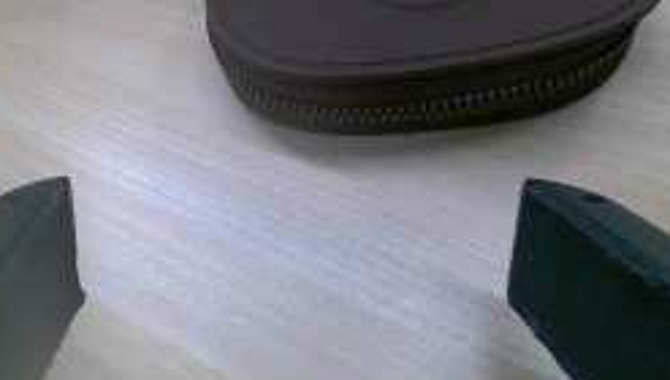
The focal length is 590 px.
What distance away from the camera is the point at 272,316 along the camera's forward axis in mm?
135

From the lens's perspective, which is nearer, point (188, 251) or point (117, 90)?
point (188, 251)

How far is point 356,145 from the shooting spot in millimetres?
152

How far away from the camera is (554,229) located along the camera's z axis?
0.092 m

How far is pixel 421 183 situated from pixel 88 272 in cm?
8.7

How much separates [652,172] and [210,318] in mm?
103

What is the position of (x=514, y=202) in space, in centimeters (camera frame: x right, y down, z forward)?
(3.9, 0.3, 14.0)

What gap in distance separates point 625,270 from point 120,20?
6.39 inches

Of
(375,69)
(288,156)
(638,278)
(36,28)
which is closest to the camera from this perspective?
(638,278)

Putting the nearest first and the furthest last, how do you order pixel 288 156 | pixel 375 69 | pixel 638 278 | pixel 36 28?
pixel 638 278
pixel 375 69
pixel 288 156
pixel 36 28

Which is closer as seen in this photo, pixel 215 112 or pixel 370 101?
pixel 370 101

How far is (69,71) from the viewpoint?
177 mm

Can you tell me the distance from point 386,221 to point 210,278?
44mm

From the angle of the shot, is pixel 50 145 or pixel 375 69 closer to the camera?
pixel 375 69

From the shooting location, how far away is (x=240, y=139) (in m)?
0.157

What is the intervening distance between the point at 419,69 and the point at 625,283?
64 millimetres

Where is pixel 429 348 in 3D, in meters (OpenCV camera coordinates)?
(0.019, 0.033, 0.128)

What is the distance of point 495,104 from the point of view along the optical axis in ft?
0.459

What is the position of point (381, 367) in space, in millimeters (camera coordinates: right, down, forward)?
(9, 37, 128)

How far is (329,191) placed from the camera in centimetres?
14.7

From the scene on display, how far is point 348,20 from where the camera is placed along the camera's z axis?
135 mm

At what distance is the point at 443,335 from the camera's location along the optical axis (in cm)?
12.9

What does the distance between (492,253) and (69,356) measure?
101 mm
